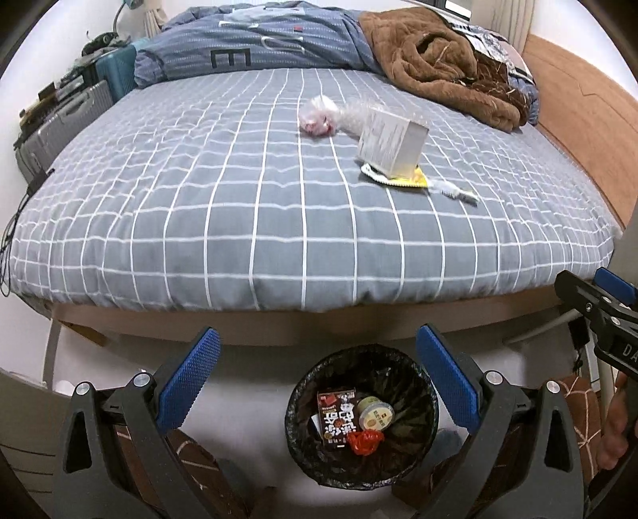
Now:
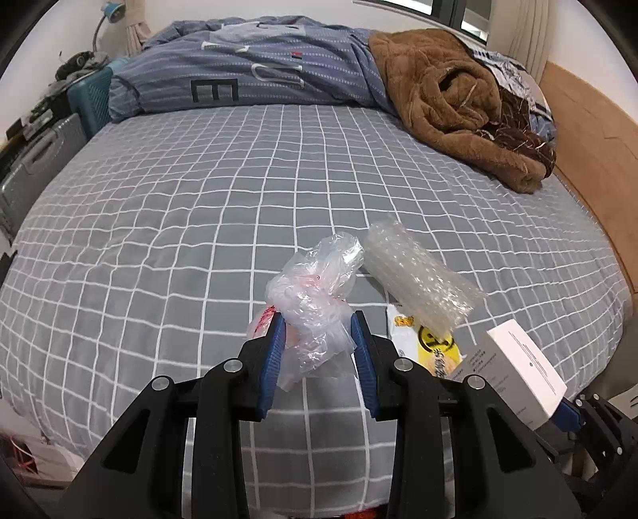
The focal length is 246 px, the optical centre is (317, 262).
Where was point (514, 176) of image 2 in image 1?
[484, 110]
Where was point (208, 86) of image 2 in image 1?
[225, 55]
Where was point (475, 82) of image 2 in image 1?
[448, 44]
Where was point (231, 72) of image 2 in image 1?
[244, 43]
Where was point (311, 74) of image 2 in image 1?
[310, 43]
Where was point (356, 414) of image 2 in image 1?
[340, 186]
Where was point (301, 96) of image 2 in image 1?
[302, 61]
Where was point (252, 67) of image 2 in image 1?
[262, 39]
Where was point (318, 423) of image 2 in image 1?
[311, 189]
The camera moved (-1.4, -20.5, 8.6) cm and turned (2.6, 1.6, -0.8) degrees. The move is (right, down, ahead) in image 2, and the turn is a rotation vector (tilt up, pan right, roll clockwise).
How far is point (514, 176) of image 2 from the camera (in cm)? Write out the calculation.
Same point in image 1: (484, 110)
Lens distortion: too large to triangulate
Depth by eye ≈ 45.9 cm
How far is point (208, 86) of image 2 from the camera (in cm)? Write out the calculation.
Same point in image 1: (225, 55)
Lens distortion: too large to triangulate
Depth by eye ≈ 55.4 cm
